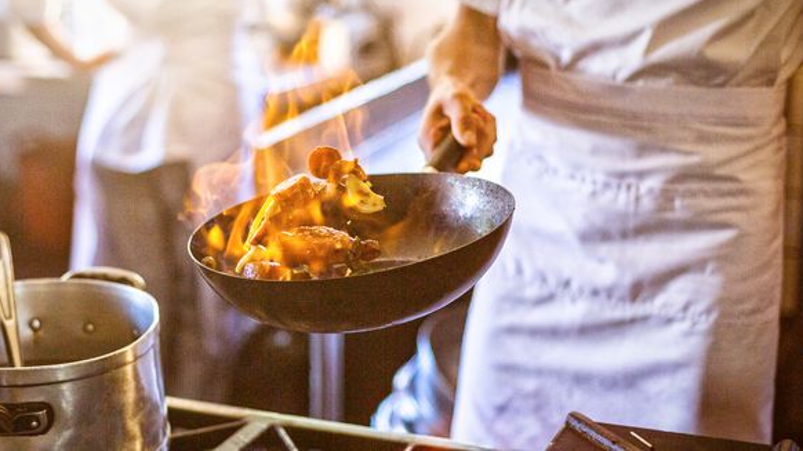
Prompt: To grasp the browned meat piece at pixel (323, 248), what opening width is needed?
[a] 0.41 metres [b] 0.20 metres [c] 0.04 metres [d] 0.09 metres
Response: [c] 0.04 metres

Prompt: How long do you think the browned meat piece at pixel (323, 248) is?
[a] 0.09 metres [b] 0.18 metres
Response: [a] 0.09 metres

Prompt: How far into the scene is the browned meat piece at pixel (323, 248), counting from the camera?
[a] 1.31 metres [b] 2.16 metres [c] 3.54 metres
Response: [a] 1.31 metres

